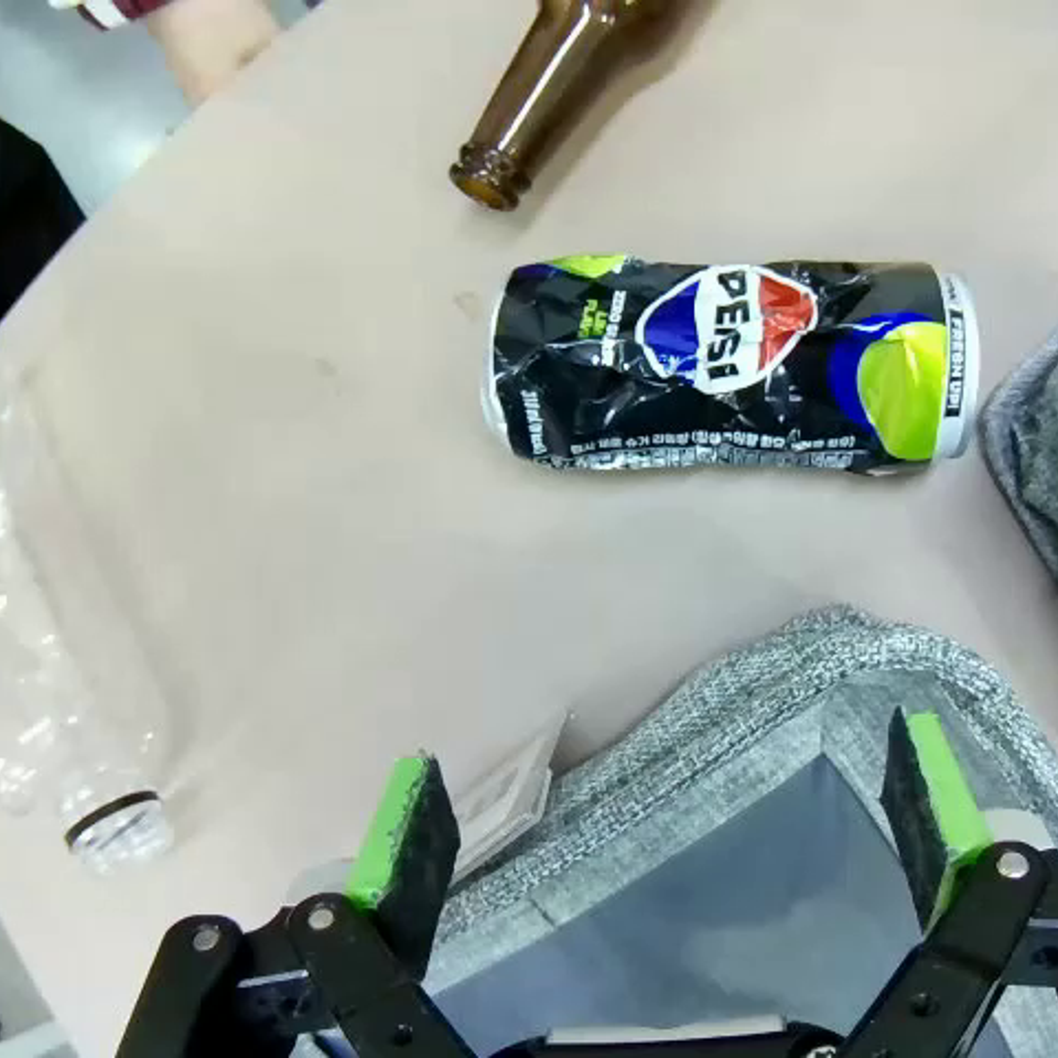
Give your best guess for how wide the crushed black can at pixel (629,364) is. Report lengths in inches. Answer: Roughly 2.2 inches.
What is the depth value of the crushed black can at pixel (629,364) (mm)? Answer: Estimated at 202 millimetres.
